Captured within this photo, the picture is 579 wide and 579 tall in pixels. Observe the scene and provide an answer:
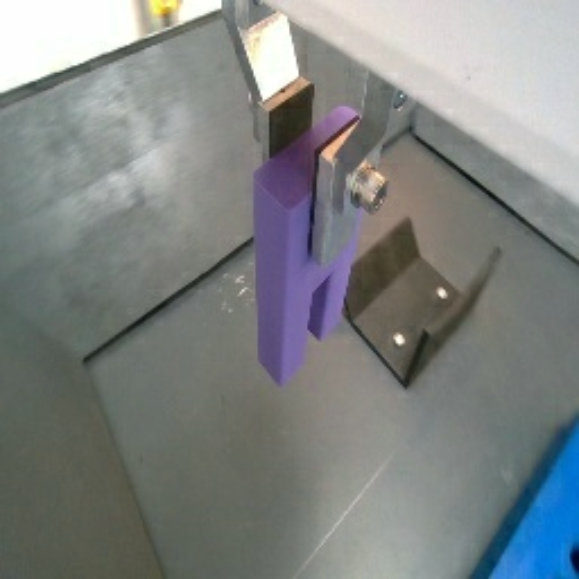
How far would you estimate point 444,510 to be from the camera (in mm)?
303

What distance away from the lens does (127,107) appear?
1.270 feet

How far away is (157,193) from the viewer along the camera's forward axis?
40.0 centimetres

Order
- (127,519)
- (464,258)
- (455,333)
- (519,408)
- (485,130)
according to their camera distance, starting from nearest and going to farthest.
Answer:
(485,130), (127,519), (519,408), (455,333), (464,258)

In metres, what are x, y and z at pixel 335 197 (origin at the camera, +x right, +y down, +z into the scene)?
(0.018, -0.024, 0.120)

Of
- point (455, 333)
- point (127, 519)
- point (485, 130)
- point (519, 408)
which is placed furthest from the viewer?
point (455, 333)

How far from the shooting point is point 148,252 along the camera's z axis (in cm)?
39.6

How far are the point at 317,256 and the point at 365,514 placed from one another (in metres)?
0.230

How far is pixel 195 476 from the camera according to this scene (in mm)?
318

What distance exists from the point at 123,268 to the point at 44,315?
82 millimetres

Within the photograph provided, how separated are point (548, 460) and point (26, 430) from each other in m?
0.434

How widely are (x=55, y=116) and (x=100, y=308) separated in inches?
6.06

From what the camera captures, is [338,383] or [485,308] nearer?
[338,383]

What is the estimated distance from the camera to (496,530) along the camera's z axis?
0.296 metres

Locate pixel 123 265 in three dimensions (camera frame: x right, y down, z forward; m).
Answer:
(-0.174, -0.021, 0.385)

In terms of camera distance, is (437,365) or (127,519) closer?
(127,519)

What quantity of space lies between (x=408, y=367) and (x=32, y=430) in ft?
1.078

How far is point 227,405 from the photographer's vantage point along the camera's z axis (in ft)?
1.151

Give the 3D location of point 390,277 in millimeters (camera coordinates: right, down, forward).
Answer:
(125, -13, 414)

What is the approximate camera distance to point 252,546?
29.1cm

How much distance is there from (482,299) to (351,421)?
0.202 metres

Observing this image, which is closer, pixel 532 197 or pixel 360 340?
pixel 360 340

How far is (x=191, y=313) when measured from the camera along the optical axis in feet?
1.331
